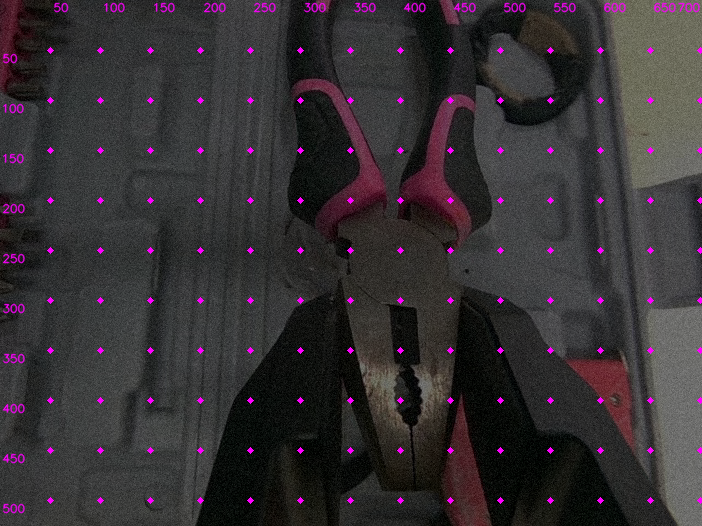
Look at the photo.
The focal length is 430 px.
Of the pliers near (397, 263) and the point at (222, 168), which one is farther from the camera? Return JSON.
{"answer": "point at (222, 168)"}
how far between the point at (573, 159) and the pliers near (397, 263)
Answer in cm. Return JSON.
{"answer_cm": 11.0}
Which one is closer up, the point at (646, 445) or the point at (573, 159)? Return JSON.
{"answer": "point at (646, 445)"}
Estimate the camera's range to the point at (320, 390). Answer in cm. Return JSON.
{"answer_cm": 6.4}
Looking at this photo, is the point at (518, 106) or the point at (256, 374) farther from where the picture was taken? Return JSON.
{"answer": "point at (518, 106)"}
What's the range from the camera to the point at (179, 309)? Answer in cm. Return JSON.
{"answer_cm": 13.7}
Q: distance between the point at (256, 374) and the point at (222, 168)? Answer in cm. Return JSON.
{"answer_cm": 9.4}
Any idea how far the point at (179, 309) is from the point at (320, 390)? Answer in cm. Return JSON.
{"answer_cm": 8.9}
